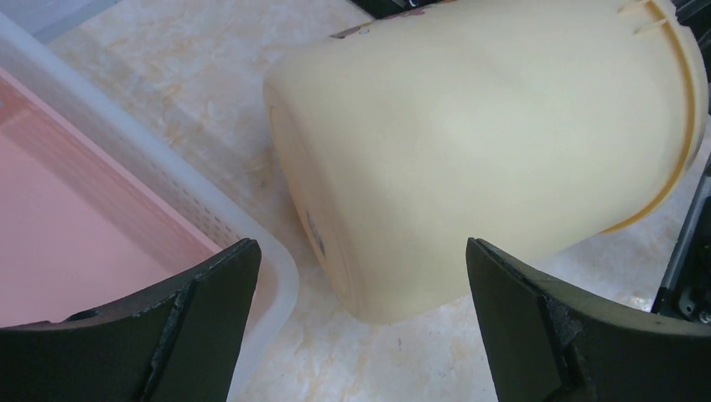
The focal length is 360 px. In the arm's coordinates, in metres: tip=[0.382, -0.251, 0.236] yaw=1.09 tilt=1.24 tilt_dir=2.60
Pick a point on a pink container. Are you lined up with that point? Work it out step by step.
Pink container: at (97, 240)
Going straight down, the gripper lands at: (319, 300)
Error right in the picture ≈ -0.198 m
Error up in the picture ≈ 0.044 m
Picture right, in the arm's axes = (cos(yaw), sin(yaw)) = (cos(1.09), sin(1.09)) = (0.462, 0.887)
Picture up, in the arm's axes = (-sin(yaw), cos(yaw)) = (-0.887, 0.462)
Move = error right × picture right + error up × picture up = -0.198 × (0.462, 0.887) + 0.044 × (-0.887, 0.462) = (-0.131, -0.155) m
Goal = tip + move = (0.382, -0.251) + (-0.131, -0.155) = (0.251, -0.406) m
Distance to move = √((-0.131)² + (-0.155)²) = 0.203 m
Lined up (within 0.02 m)? 0.203 ≥ 0.02, so no
